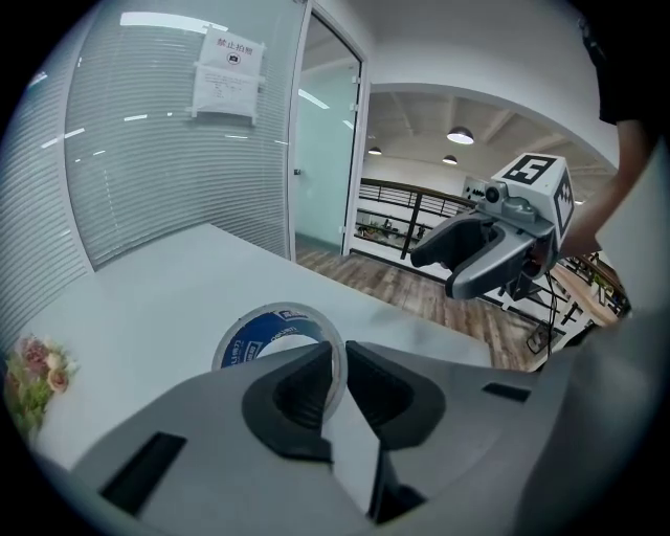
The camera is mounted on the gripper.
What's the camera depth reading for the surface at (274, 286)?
283 millimeters.
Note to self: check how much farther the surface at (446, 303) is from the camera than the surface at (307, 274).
1043 millimeters.
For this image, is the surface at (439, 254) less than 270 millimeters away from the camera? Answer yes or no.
Yes.
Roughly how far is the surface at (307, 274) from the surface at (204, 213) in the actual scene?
657 millimeters.
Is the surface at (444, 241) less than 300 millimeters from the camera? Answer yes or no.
Yes.
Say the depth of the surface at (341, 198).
1779 millimeters.
